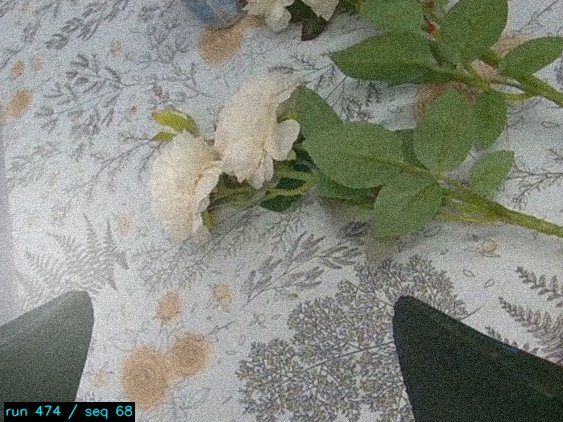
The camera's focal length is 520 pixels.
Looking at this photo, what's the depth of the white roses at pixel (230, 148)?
12.5 inches
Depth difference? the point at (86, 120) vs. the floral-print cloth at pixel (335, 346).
5.1 inches
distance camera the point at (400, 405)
11.8 inches
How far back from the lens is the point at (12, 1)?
21.0 inches
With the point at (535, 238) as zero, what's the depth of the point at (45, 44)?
7.9 inches
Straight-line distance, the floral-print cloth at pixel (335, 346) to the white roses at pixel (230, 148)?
5.5 inches
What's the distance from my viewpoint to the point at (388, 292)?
12.5 inches
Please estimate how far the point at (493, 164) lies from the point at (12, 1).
19.8 inches
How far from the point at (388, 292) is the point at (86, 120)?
11.9 inches
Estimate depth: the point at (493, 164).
11.4 inches
